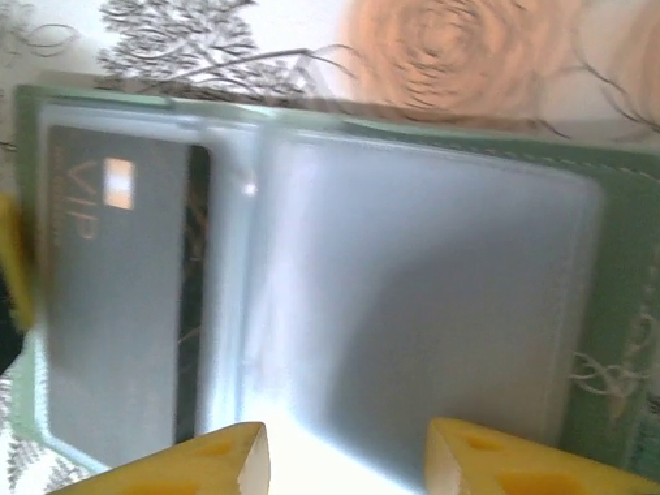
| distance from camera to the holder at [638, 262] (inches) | 3 |
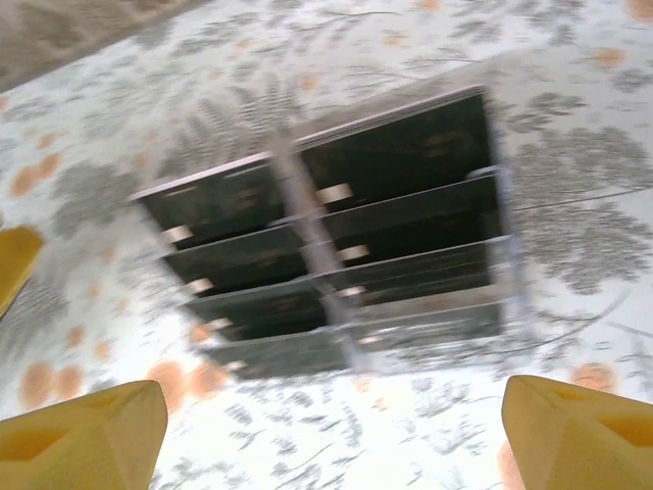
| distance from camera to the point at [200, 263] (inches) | 9 |
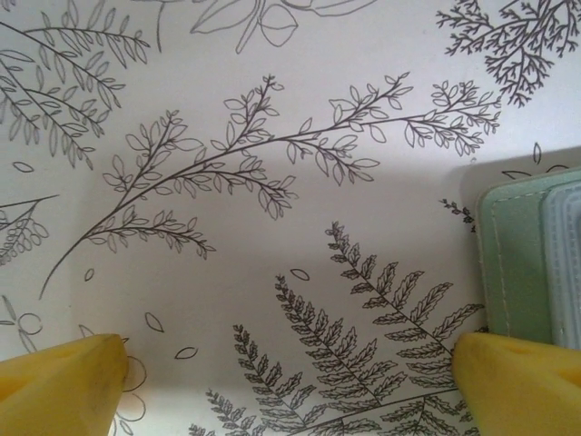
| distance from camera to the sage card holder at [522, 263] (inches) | 3 |
